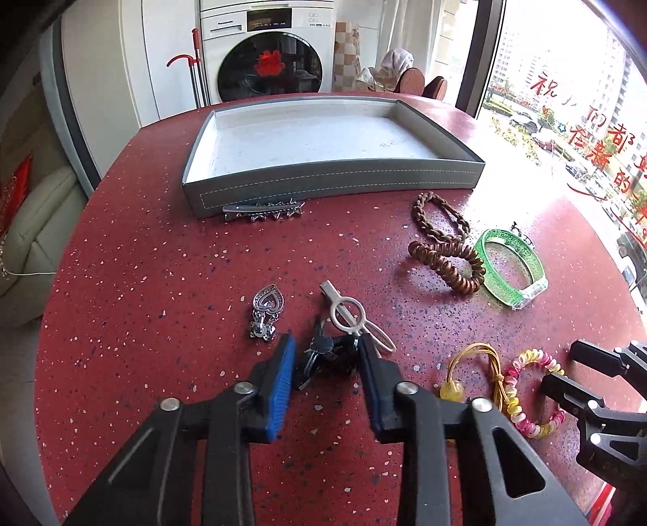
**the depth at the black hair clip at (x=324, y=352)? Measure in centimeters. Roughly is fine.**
Estimated at 11 cm.

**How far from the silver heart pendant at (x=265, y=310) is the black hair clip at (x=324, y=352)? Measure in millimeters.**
About 43 mm.

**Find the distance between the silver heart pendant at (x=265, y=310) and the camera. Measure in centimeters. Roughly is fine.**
13 cm from the camera.

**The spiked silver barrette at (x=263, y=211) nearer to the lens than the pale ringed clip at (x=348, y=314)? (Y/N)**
N

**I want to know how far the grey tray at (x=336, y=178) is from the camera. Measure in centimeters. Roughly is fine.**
That's 19 cm.

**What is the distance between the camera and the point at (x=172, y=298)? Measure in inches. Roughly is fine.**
6 in or so.

